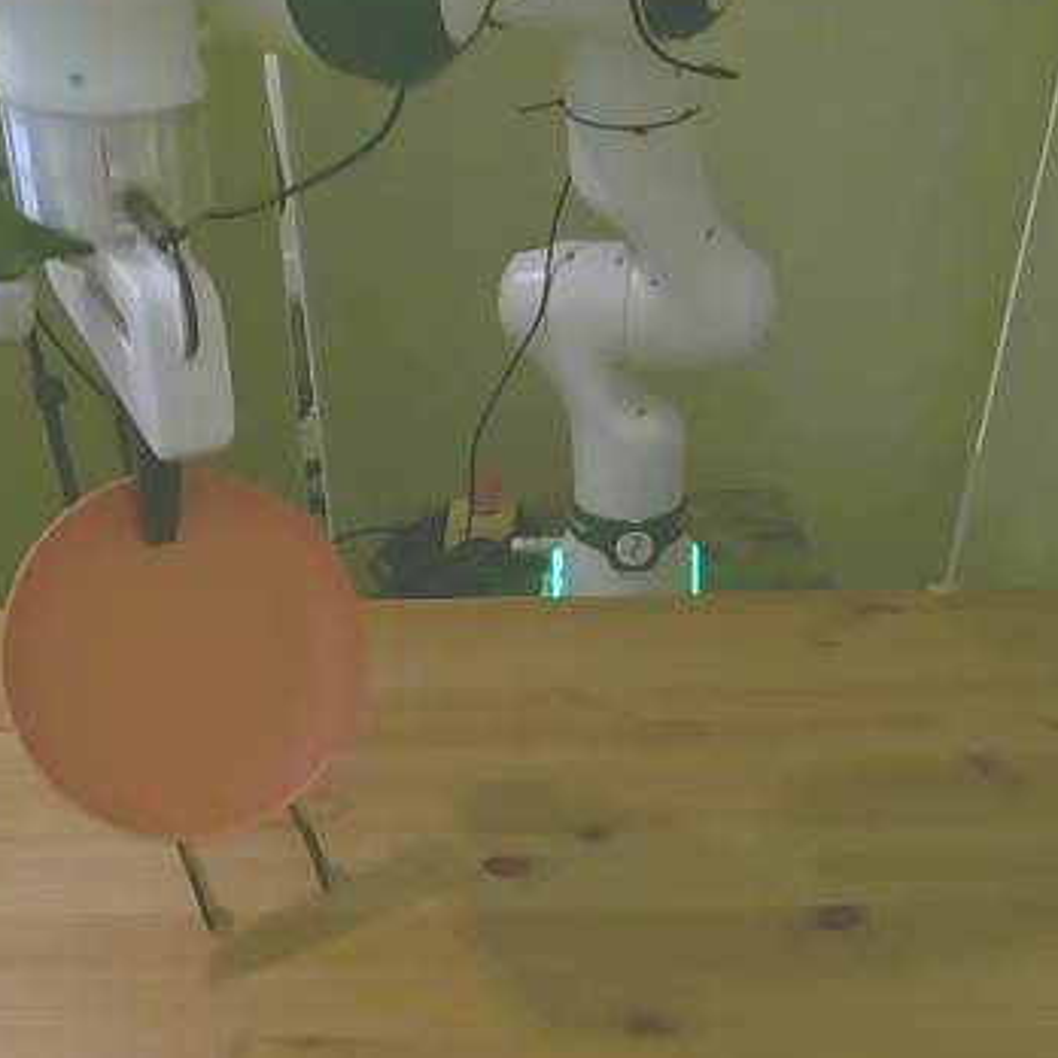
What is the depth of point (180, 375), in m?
0.482
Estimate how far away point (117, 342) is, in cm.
51.2
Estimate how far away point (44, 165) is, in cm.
47.6
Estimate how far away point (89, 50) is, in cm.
45.0
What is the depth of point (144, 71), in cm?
46.2
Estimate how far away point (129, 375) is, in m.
0.507
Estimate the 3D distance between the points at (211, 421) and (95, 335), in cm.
9.5
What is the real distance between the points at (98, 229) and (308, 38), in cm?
11.7
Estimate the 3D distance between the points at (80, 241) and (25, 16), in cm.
8.8
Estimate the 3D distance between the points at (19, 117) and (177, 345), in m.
0.107
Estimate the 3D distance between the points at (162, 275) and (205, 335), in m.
0.028
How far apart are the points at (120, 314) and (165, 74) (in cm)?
9.5
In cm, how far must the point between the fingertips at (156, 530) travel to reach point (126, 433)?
6.8
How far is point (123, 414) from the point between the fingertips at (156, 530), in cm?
7.7
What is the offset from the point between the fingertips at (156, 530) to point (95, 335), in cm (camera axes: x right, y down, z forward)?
-0.6, -7.8, -8.7
